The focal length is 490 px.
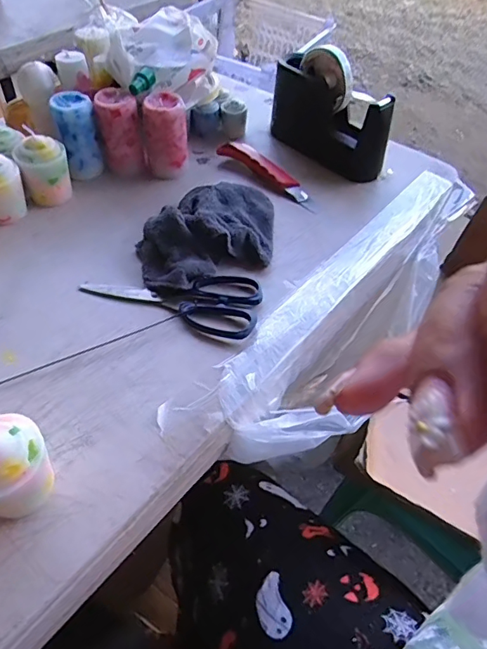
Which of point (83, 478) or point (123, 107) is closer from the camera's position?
point (83, 478)

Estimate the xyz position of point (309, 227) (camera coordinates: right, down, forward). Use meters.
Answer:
(0.079, -0.118, 0.590)

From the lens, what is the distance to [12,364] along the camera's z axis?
0.437 m

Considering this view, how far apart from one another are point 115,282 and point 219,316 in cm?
12.1

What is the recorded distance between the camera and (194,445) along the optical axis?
15.50 inches

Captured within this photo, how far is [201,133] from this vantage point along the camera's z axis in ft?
2.337

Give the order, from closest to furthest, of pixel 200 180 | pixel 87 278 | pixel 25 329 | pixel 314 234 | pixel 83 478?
pixel 83 478
pixel 25 329
pixel 87 278
pixel 314 234
pixel 200 180

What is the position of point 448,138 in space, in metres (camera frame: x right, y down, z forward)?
(1.017, -0.923, 2.422)

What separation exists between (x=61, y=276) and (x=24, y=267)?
46mm

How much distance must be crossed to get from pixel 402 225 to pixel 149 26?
0.410m

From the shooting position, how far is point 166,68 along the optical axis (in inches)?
23.90

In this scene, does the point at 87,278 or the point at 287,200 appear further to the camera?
the point at 287,200

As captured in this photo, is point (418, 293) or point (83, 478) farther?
point (418, 293)

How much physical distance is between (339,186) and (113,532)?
1.665 ft

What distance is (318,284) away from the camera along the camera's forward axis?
0.520 m

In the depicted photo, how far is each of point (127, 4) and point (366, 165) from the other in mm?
906

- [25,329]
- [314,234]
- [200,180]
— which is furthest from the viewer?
[200,180]

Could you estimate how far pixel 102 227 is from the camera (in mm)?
584

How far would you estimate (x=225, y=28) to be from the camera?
4.213ft

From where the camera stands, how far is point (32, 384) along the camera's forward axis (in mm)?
422

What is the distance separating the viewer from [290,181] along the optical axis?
0.638 m

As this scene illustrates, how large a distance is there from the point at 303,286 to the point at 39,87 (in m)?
0.434

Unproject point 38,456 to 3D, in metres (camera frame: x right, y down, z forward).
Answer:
(-0.135, 0.087, 0.323)
